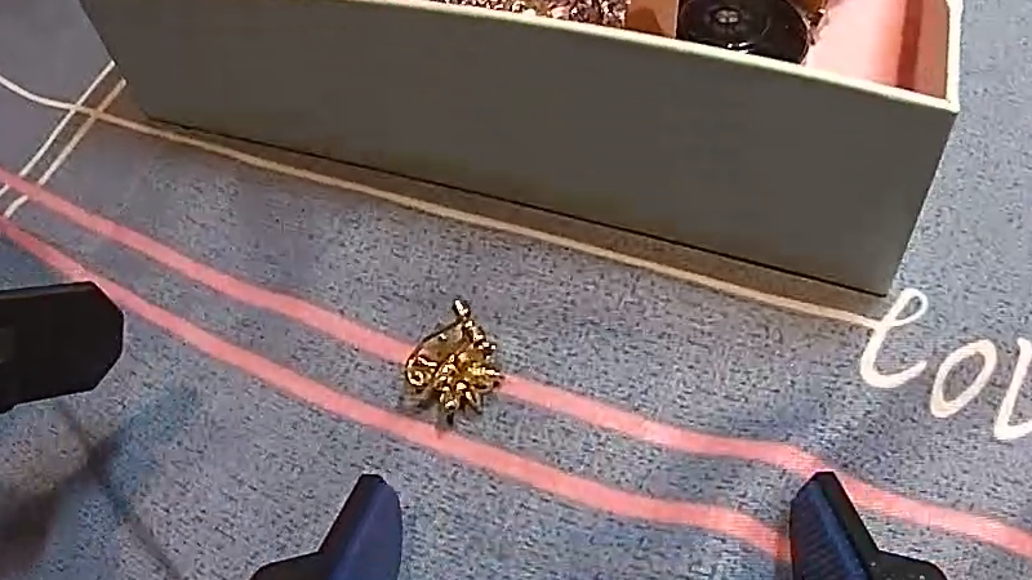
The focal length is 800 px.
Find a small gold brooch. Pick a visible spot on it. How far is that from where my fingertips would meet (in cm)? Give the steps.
Where the fingertips would meet: at (600, 500), depth ≈ 12.9 cm
Small gold brooch: at (448, 370), depth ≈ 14.4 cm
Forward = object depth - fingertip depth = 14.4 - 12.9 = 1.5 cm
Right of the fingertips ≈ -2.8 cm
Down from the fingertips ≈ -2.0 cm
Total distance = √(forward² + right² + down²) = √(1.5² + (-2.8)² + (-2.0)²) = 3.8 cm
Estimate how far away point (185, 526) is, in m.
0.128
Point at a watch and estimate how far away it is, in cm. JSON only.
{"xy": [770, 16], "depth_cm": 18.3}
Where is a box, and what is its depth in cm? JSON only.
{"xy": [763, 160], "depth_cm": 12.9}
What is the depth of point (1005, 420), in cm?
13.2
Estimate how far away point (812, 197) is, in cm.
13.2
